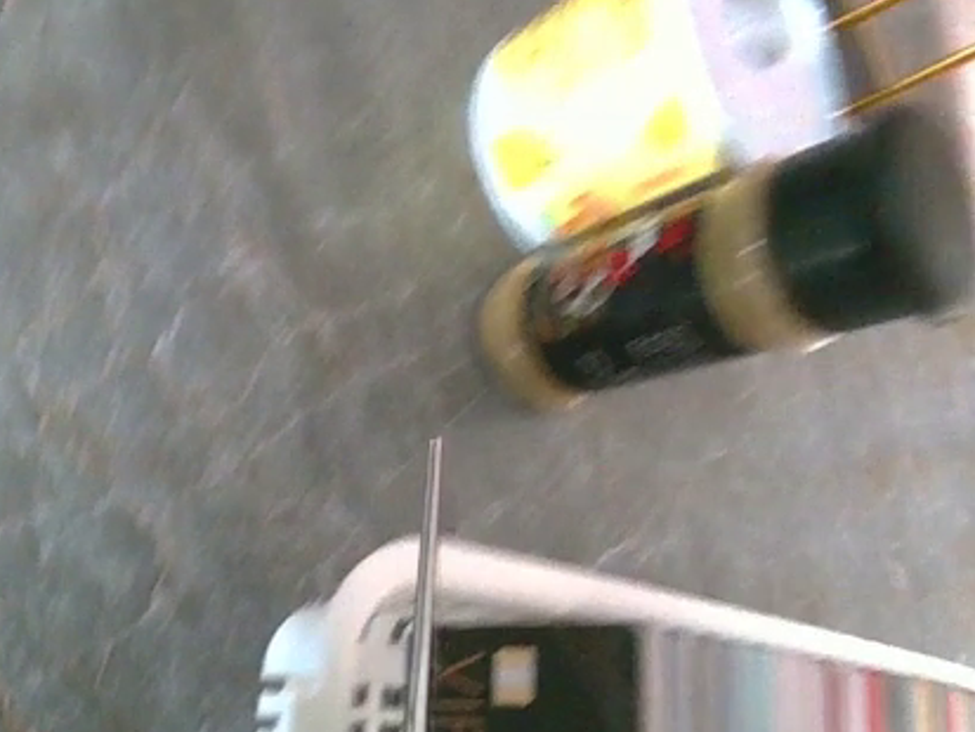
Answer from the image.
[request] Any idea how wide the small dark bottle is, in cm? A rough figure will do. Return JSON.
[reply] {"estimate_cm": 4}
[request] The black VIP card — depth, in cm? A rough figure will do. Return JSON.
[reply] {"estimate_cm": 18}
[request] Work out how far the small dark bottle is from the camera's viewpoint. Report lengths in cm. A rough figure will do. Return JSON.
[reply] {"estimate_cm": 17}
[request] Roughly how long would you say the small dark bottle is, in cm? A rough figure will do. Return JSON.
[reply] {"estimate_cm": 11}
